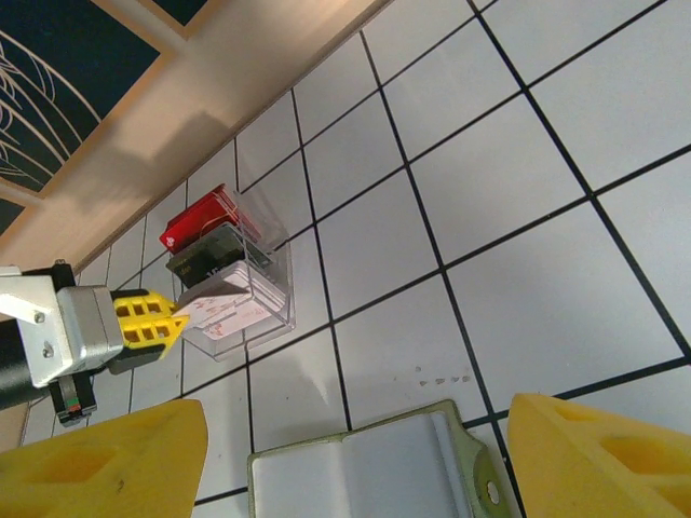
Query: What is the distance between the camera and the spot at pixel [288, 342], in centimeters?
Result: approximately 36.1 centimeters
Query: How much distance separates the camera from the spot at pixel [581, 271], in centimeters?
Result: approximately 23.8 centimeters
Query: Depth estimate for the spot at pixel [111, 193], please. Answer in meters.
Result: approximately 0.632 meters
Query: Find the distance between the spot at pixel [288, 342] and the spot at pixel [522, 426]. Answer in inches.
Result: approximately 11.4 inches
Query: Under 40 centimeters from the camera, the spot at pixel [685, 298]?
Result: yes
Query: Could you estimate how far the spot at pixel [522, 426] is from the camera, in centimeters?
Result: approximately 8.6 centimeters
